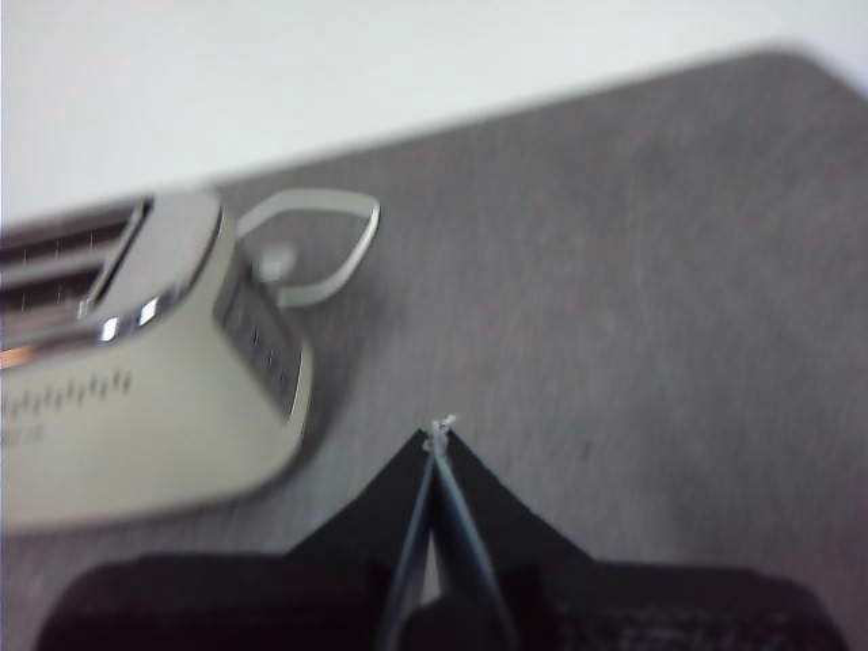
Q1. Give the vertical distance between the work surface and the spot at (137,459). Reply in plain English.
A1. It's 8.5cm up.

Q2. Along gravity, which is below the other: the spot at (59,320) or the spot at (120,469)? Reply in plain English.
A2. It's the spot at (120,469).

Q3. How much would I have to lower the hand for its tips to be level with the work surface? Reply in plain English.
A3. The drop is 24.6cm.

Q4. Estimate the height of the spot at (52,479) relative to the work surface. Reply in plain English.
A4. Its height is 8.2cm.

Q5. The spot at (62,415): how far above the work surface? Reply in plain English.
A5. Its height is 13.6cm.

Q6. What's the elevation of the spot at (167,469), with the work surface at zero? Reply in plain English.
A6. It's 6.9cm up.

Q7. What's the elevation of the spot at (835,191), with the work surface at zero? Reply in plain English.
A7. Its height is 0.0cm.

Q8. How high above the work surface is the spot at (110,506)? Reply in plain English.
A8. It's 4.3cm up.

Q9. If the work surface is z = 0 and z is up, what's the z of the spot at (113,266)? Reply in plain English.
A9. Its height is 17.9cm.

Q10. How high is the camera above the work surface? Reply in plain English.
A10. It's 35.6cm up.

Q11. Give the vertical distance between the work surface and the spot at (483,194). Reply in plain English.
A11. It's 0.0cm up.

